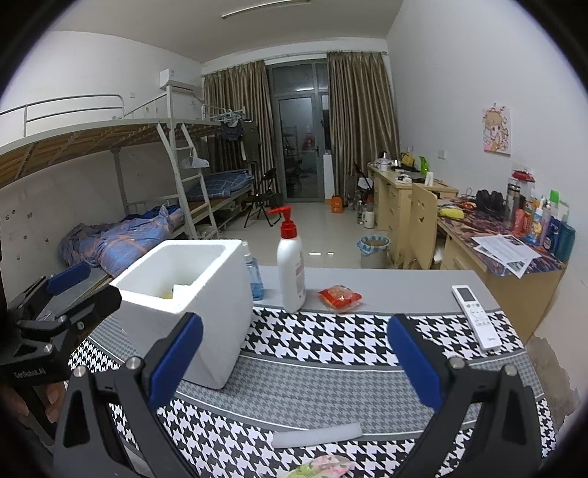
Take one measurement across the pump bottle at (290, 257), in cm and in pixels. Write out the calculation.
Physical size ≈ 4.9 cm
Opposite edges: (276, 260), (303, 256)
Size in the image = √((303 − 276)² + (260 − 256)²) = 27 px
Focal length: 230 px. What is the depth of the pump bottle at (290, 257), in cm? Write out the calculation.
Depth = focal length × physical size ÷ size in the image = 230 × 4.9 ÷ 27 = 41.7 cm
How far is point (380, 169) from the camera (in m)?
2.47
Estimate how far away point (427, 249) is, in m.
0.99
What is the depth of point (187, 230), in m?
2.05
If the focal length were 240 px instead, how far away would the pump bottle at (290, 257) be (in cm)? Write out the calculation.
Depth = focal length × physical size ÷ size in the image = 240 × 4.9 ÷ 27 = 43.6 cm
